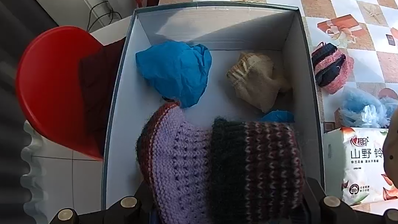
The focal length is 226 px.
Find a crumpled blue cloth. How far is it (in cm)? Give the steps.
Pixel: (175, 73)
Edges: (137, 68), (208, 78)
Apparent span = sqrt((208 - 137)^2 + (78 - 68)^2) = 72 px
Actual span: about 9.0 cm
Depth = focal length * actual span / apparent span = 226 * 9.0 / 72 = 28.2 cm
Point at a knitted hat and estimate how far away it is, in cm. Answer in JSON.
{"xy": [220, 167], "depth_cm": 8.2}
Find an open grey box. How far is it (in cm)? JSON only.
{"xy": [303, 42], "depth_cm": 23.8}
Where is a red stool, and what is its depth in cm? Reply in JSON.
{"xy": [48, 90], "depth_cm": 41.2}
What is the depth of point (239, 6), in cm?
25.4
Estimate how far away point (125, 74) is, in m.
0.23
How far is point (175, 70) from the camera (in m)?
0.26
